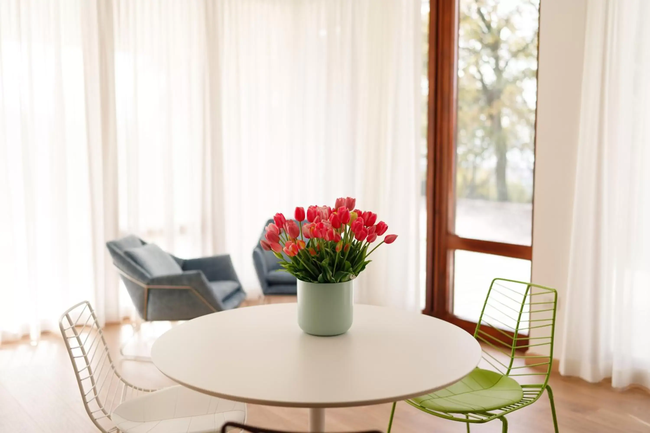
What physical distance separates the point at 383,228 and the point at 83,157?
3.50m

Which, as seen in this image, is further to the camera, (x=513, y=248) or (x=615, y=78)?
(x=513, y=248)

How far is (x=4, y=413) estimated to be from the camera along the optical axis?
10.9 ft

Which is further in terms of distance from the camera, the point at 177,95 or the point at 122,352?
the point at 177,95

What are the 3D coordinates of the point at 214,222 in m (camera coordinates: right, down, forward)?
(-1.03, 0.06, 5.59)

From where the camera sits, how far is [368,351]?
2027 mm

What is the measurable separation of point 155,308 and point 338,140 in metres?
2.44

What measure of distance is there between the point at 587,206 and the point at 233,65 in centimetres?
339

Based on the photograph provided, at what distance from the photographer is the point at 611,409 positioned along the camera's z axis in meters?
3.38

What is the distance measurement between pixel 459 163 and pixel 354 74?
1317 mm

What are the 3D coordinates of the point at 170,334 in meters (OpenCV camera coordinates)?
(-0.57, 0.44, 2.21)

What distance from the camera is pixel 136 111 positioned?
4988mm

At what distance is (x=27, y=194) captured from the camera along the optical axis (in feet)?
15.0

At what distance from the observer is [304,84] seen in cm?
584

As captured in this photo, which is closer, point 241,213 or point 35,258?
point 35,258

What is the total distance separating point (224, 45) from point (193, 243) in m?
1.86

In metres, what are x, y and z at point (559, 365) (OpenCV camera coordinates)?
(1.55, 0.99, 3.96)

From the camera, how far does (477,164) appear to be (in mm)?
4734

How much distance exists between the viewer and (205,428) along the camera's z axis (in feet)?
6.81

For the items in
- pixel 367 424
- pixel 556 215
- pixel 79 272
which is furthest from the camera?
pixel 79 272

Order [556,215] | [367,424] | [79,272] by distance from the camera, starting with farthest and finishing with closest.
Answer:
[79,272] → [556,215] → [367,424]

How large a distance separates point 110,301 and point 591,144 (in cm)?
390

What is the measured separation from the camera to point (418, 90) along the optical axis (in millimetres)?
4902
